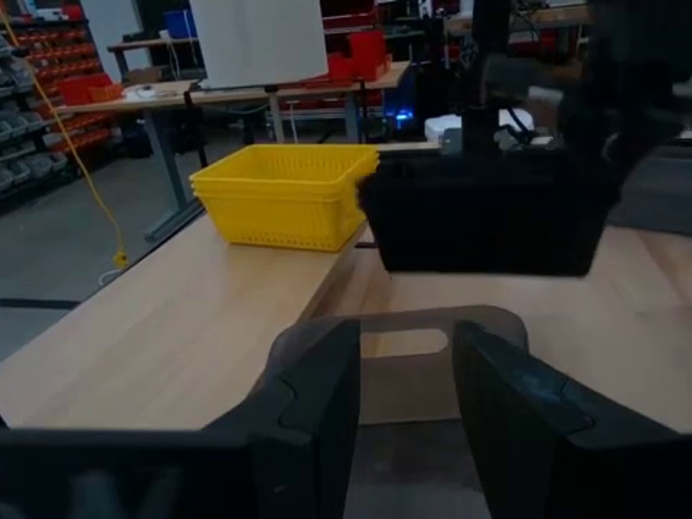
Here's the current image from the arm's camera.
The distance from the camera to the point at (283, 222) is 43 cm.
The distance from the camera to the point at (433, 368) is 30 cm.
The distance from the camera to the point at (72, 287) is 239 cm.
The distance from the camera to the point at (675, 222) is 48 cm.
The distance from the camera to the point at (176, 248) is 48 cm.
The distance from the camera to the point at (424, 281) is 46 cm.
